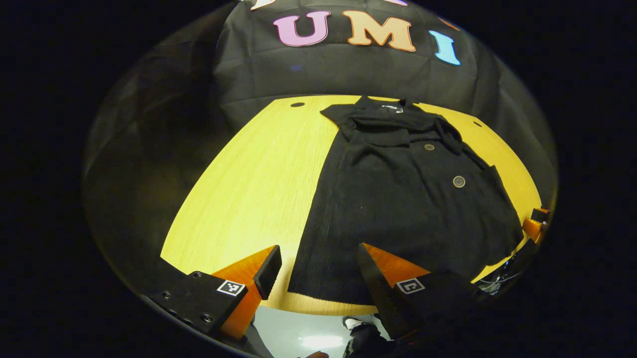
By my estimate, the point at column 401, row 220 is 15.7 cm from the camera.
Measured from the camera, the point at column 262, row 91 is 68.6 cm away.
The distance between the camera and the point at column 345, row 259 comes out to 13.5 cm.
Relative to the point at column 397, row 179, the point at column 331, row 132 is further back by 12.0 cm.
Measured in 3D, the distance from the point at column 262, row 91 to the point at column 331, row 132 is 65.9 cm.
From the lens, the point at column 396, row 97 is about 62.9 cm away.
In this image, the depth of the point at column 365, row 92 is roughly 65.2 cm.
